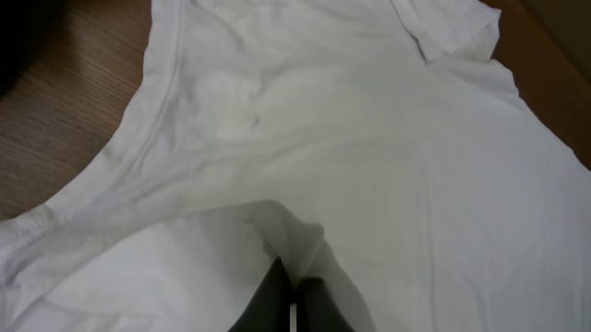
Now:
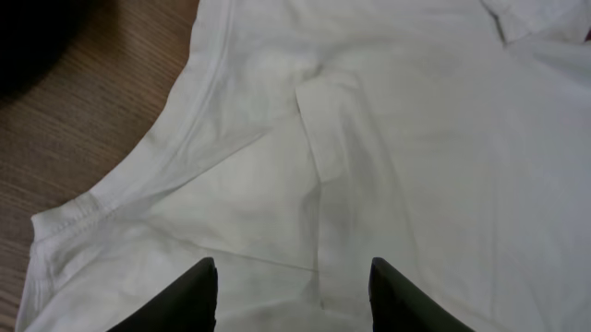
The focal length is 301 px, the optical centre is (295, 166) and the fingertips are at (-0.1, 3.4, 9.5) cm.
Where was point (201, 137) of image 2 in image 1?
[156, 150]
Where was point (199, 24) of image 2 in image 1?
[150, 50]
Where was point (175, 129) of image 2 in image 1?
[131, 144]
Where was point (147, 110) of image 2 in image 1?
[103, 128]
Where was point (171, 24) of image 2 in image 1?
[124, 51]
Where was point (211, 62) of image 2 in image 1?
[163, 83]
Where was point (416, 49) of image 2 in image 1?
[348, 69]
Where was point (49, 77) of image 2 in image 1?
[4, 101]
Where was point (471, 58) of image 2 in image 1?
[397, 76]
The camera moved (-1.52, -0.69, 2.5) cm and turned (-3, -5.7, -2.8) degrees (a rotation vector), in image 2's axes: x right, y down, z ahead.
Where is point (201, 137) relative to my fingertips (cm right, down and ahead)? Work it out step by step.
Same point in image 1: (156, 150)
Lens distortion: small
Without the rotation = (156, 150) rotated by (3, 5.7, 2.8) degrees = (192, 129)
Parallax in x = 192 - 201 = -9 px, too small to triangulate
Depth by eye ≈ 18.6 cm
Right of the camera = (x - centre x) * depth / focal length = (201 - 295) * 18.6 / 301 = -5.8 cm
Down from the camera = (y - centre y) * depth / focal length = (137 - 166) * 18.6 / 301 = -1.8 cm
From the fingertips = (right, down, depth) - fingertips = (-5.8, -1.8, 18.6) - (-0.1, 3.4, 9.5) = (-5.7, -5.2, 9.1) cm
Between the fingers? no
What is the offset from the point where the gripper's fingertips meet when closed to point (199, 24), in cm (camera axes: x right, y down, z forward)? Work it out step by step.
Same point in image 1: (150, 50)
Lens distortion: small
Without the rotation = (150, 50) rotated by (3, 5.7, 2.8) degrees = (189, 31)
Parallax in x = 189 - 199 = -10 px
Pixels from centre = 189 - 295 = -106 px
Depth = (focal length * move right - pixels from centre * move ahead) / parallax = (301 * (-1.52) - (-106) * 2.5) / (-10) = (-457.52 - (-265)) / (-10) = -192.52 / (-10) = 19.3 cm
Right of the camera ≈ -6.3 cm
Down from the camera ≈ -9.2 cm
From the fingertips = (right, down, depth) - fingertips = (-6.3, -9.2, 19.3) - (-0.1, 3.4, 9.5) = (-6.2, -12.6, 9.8) cm
Between the fingers? no
